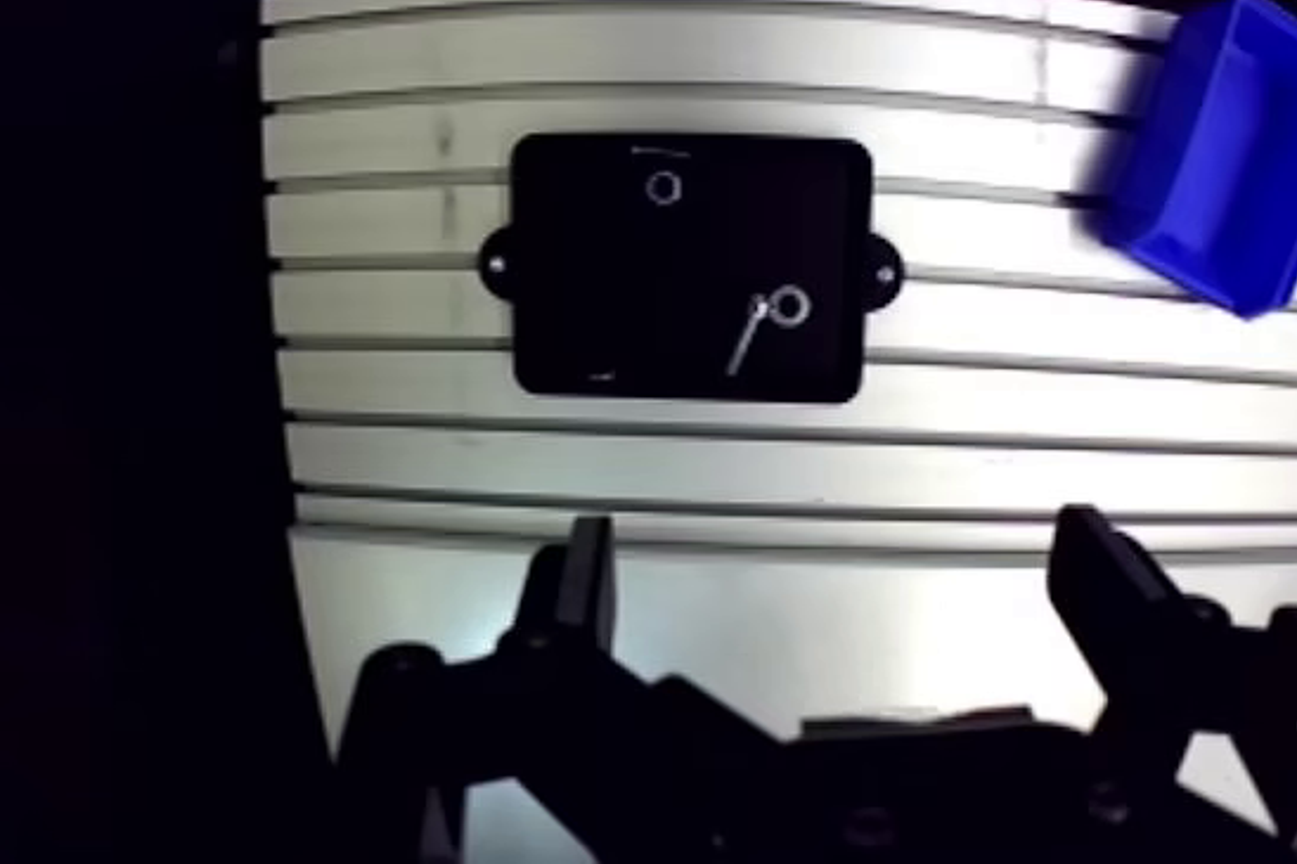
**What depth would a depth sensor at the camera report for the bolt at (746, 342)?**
approx. 51.4 centimeters

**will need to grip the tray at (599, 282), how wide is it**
approx. 15.1 centimeters

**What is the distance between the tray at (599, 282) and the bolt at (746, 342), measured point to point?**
approx. 8.9 centimeters

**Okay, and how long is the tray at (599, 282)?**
approx. 24.4 centimeters

